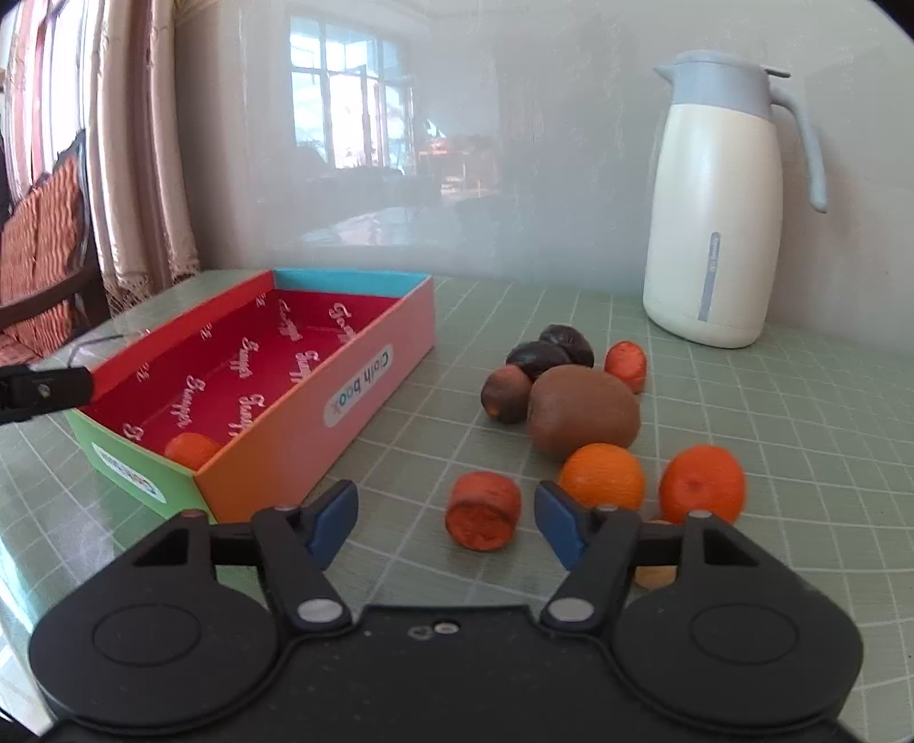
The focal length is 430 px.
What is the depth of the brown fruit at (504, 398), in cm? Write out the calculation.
Real size ≈ 3.3 cm
Edges: (501, 422), (510, 365)
Size in pixels = √((510 − 501)² + (422 − 365)²) = 58 px
Depth = focal length × real size / size in pixels = 430 × 3.3 / 58 = 24.5 cm
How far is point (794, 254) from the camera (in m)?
0.341
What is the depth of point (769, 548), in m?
0.149
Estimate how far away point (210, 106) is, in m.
0.528
